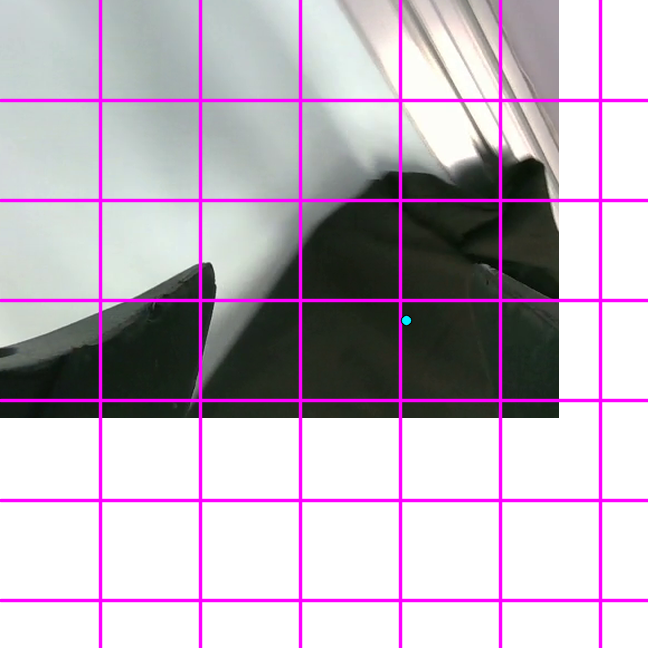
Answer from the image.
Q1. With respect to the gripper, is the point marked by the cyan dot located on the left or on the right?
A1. Right.

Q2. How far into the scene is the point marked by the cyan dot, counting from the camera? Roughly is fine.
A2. 245 mm.

